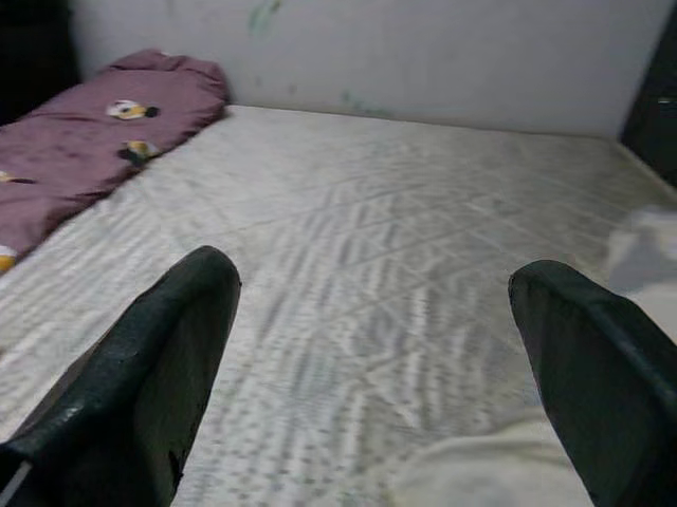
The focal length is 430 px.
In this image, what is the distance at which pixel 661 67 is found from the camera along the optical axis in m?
1.10

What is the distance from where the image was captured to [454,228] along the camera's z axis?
0.82m

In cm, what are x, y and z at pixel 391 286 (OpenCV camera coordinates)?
(8.2, 5.6, 66.1)

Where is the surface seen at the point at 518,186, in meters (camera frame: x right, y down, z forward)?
(0.413, -0.146, 0.985)

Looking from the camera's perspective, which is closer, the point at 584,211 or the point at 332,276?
the point at 332,276

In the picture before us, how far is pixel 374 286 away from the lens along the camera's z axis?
0.66 m

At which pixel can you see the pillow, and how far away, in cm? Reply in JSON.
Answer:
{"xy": [475, 471], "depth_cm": 35.3}

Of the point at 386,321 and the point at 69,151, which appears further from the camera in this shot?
the point at 69,151

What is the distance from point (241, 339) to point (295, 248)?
223mm

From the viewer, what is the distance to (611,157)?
1149mm

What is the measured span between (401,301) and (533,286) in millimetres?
545

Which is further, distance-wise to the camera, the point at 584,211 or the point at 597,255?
the point at 584,211

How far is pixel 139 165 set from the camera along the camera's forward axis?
0.98 meters

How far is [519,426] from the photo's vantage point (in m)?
0.35

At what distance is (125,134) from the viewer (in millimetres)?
1075

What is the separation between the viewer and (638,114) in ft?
3.84

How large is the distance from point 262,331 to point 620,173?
0.98 m

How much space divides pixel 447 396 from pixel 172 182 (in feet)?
2.40
